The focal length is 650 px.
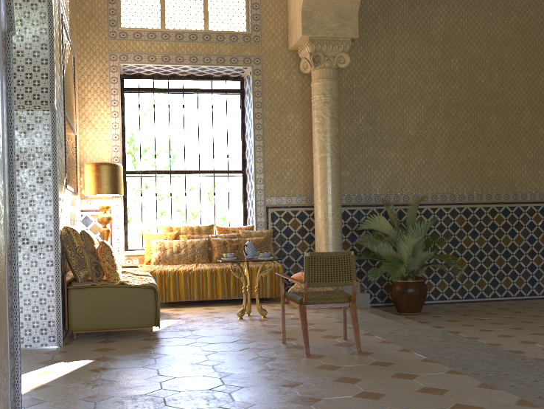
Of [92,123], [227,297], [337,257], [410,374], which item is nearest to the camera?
[410,374]

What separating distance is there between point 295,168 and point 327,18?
318 centimetres

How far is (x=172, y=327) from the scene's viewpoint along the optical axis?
9.93 metres

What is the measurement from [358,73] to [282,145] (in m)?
2.41

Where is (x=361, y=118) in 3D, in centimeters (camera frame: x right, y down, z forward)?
(200, -192, 1479)

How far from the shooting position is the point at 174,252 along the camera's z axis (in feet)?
42.5

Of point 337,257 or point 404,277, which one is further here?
point 404,277

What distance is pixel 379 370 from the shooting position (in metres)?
6.78

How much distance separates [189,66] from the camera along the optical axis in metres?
14.1

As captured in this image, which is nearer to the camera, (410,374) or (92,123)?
(410,374)

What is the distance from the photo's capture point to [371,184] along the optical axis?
582 inches

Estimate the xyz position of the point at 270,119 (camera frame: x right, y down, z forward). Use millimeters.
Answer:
(-44, -1852, 14326)

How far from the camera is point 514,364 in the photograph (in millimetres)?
6995

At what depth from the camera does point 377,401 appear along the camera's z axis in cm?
557

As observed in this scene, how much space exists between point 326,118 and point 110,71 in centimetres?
459

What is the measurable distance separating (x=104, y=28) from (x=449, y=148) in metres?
8.09

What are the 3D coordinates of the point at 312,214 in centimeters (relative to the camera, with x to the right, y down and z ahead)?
(88, 22, 1446)

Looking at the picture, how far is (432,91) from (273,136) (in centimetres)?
388

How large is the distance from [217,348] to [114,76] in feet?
24.8

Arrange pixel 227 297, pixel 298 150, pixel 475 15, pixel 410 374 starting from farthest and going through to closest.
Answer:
pixel 475 15, pixel 298 150, pixel 227 297, pixel 410 374

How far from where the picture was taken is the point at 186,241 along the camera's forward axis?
1318cm

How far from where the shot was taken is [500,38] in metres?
15.6

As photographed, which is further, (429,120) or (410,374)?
(429,120)
